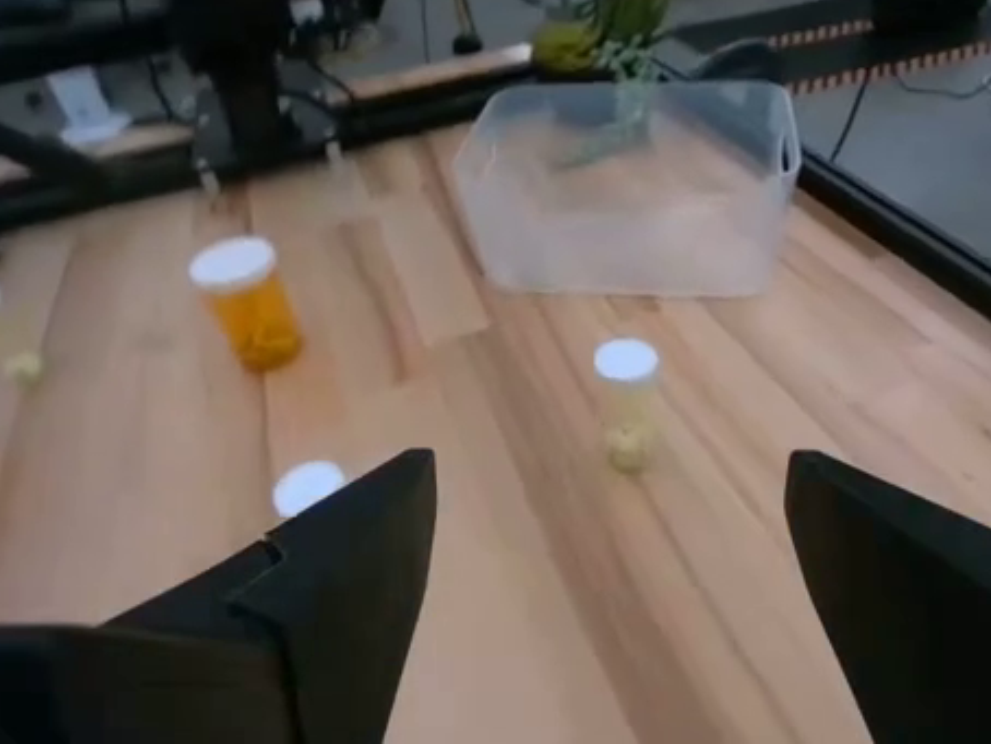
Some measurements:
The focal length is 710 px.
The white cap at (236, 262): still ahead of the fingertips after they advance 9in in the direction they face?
yes
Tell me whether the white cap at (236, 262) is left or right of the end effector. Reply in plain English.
To bring the tool in line with the white cap at (236, 262), nudge it left.
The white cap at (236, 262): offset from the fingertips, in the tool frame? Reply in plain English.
The hand-frame displacement from the fingertips to the white cap at (236, 262) is 7.2in left, 1.3in down and 10.9in forward.
